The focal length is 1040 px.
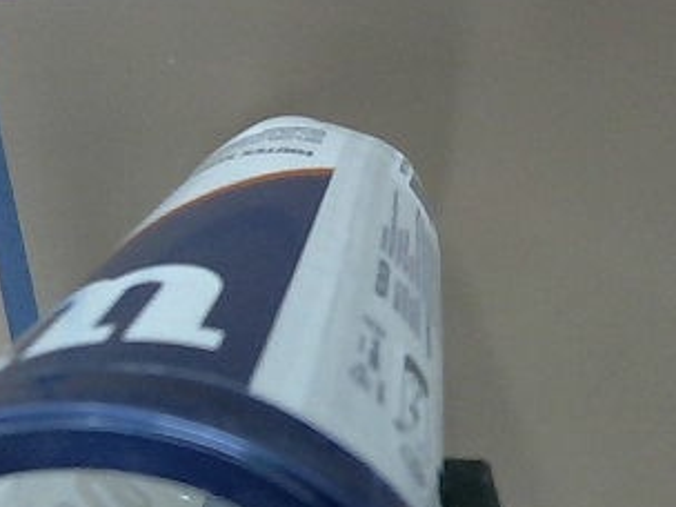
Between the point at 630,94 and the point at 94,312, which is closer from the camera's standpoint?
the point at 94,312

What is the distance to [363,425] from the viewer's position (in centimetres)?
13.0

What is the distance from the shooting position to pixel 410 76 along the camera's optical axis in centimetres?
33.0

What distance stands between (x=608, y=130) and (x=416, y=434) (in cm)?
21.7

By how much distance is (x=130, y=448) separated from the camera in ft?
0.371

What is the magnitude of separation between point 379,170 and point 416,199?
0.064 feet

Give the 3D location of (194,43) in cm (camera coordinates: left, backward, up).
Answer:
(4.4, -32.5, 6.5)

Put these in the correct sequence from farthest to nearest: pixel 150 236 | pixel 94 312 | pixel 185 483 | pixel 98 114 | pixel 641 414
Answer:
pixel 641 414
pixel 98 114
pixel 150 236
pixel 94 312
pixel 185 483

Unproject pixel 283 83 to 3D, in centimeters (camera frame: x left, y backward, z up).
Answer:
(1.7, -32.8, 5.3)

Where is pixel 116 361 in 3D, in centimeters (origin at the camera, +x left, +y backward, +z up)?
(2.6, -12.3, -1.3)

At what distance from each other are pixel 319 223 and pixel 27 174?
171 millimetres

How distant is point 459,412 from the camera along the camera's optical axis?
1.124 ft

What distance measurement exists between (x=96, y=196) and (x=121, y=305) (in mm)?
190

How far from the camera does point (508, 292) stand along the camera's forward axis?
13.36 inches

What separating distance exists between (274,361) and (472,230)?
214mm

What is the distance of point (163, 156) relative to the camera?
327mm

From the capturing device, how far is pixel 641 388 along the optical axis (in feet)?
1.135

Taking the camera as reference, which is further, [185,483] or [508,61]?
[508,61]

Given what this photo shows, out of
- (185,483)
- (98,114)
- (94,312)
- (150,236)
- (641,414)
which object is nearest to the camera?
(185,483)

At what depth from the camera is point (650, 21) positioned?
1.094 feet

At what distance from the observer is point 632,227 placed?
34.0 centimetres

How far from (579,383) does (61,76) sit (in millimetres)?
193

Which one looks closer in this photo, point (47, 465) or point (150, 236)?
point (47, 465)
